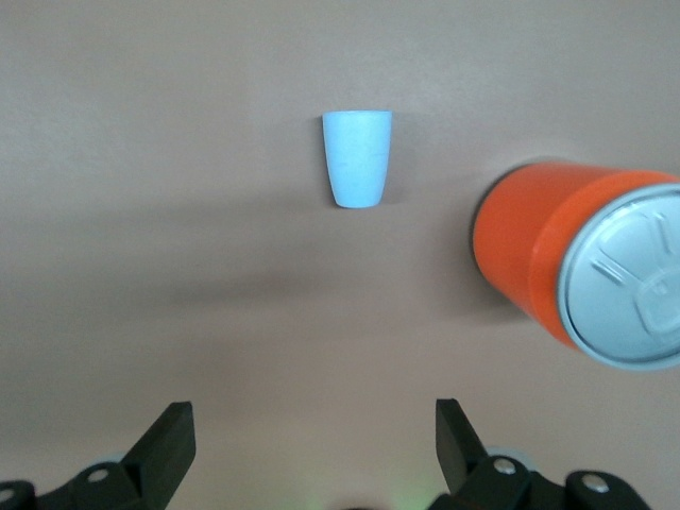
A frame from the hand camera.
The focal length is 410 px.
the small light-blue plastic cup horizontal offset from tool tip: 2.7 cm right.
the small light-blue plastic cup forward offset from the gripper tips along the gripper's pointing direction: 28.4 cm.
